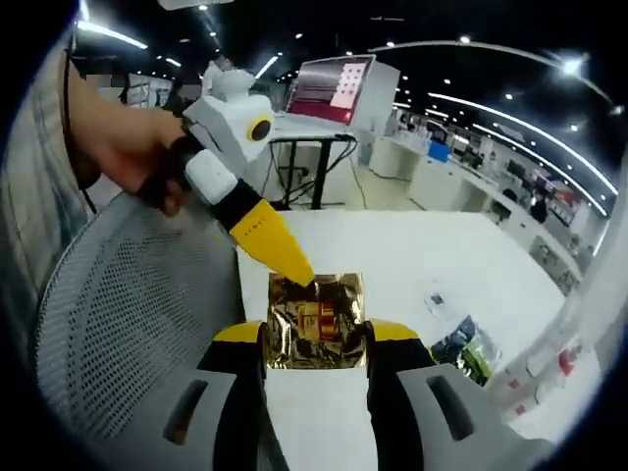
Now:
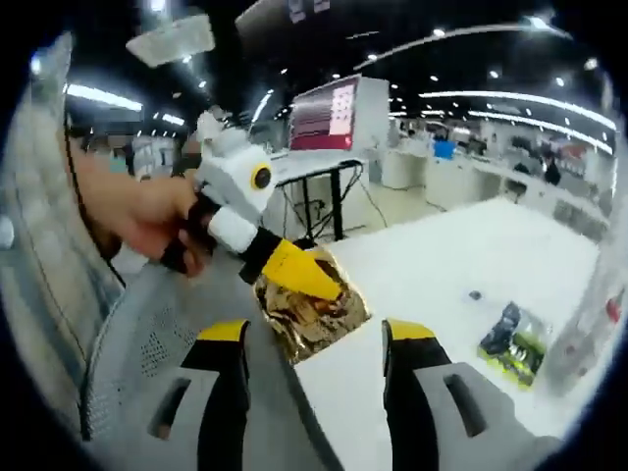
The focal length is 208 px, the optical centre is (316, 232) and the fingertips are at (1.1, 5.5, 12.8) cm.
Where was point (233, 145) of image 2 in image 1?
[238, 89]
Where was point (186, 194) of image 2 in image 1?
[173, 127]
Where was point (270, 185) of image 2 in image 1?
[265, 140]
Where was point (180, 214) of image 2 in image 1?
[162, 145]
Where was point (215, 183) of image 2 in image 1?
[209, 125]
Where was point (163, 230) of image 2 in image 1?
[142, 162]
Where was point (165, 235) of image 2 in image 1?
[144, 167]
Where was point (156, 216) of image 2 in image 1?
[137, 146]
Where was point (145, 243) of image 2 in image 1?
[122, 174]
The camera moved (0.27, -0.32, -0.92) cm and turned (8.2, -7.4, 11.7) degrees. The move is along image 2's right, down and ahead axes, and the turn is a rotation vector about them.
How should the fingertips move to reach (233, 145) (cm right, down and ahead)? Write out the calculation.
Same point in image 1: (238, 89)
Lens distortion: too large to triangulate
Estimated depth ≈ 17.8 cm
Right of the camera ≈ -8.1 cm
Down from the camera ≈ -8.4 cm
Offset = (right, down, depth) − fingertips = (-8.1, -8.4, 17.8) − (1.1, 5.5, 12.8) = (-9.2, -13.9, 5.0) cm
Between the fingers? no
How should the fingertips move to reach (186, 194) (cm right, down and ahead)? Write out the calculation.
Same point in image 1: (173, 127)
Lens distortion: too large to triangulate
Estimated depth ≈ 15.7 cm
Right of the camera ≈ -11.5 cm
Down from the camera ≈ -3.3 cm
Offset = (right, down, depth) − fingertips = (-11.5, -3.3, 15.7) − (1.1, 5.5, 12.8) = (-12.6, -8.8, 2.9) cm
Between the fingers? no
